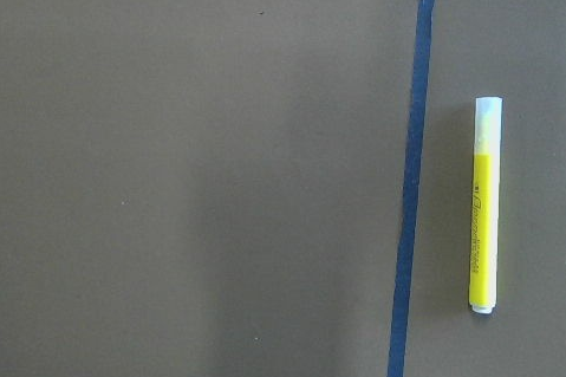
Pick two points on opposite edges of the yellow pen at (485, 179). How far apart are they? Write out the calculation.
Real span: about 13.2 cm
Opposite edges: (482, 313), (488, 97)
Apparent span = sqrt((488 - 482)^2 + (313 - 97)^2) = 216 px
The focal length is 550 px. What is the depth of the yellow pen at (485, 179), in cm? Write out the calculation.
Depth = focal length * real span / apparent span = 550 * 13.2 / 216 = 33.6 cm
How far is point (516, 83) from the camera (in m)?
0.346
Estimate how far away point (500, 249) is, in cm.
34.5
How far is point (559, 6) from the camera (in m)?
0.344
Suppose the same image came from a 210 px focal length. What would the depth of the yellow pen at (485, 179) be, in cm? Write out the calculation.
Depth = focal length * real span / apparent span = 210 * 13.2 / 216 = 12.8 cm
